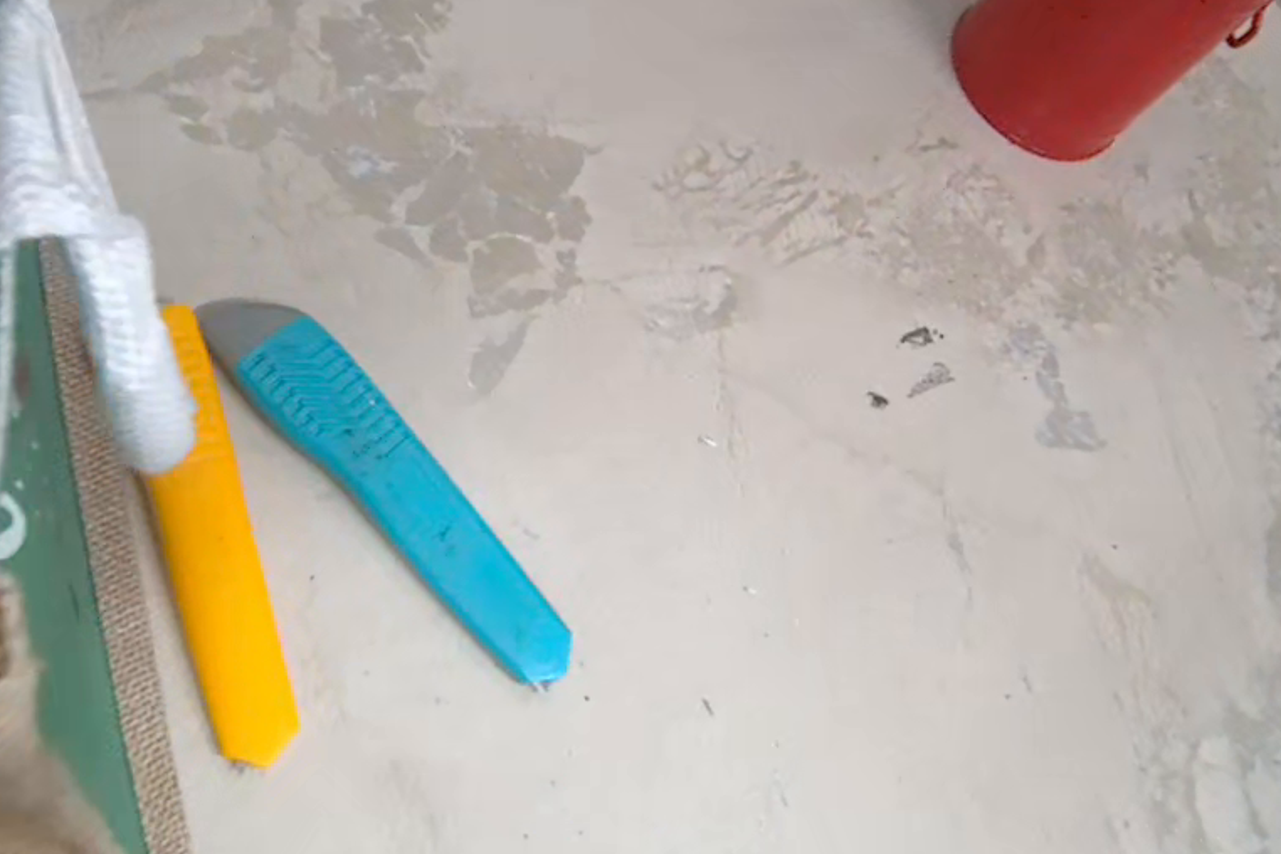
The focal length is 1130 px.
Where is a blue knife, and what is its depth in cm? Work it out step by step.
Position in the image: (315, 394)
Edge pixels: (225, 301), (570, 659)
Size in pixels = √((570 - 225)² + (659 - 301)²) = 497 px
True size ≈ 16.0 cm
Distance = focal length × true size / size in pixels = 1130 × 16.0 / 497 = 36.4 cm
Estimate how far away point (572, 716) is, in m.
0.365
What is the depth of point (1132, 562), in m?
0.450
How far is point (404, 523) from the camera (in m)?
0.365
